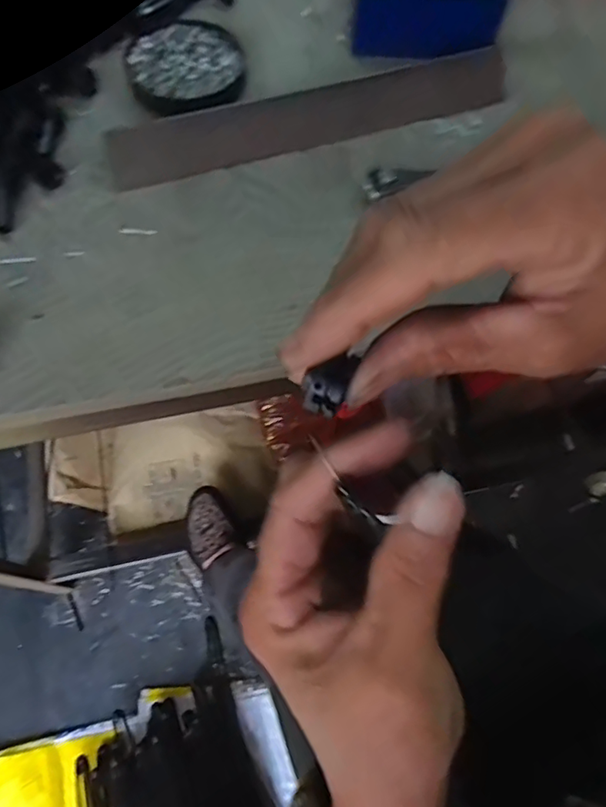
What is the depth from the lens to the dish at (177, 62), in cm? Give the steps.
Opposite edges: (124, 67), (245, 67)
Actual size across the view ≈ 8.8 cm
Apparent size = 245 − 124 = 121 px
Focal length ≈ 550 px
Distance = focal length × actual size / apparent size = 550 × 8.8 / 121 = 40.0 cm
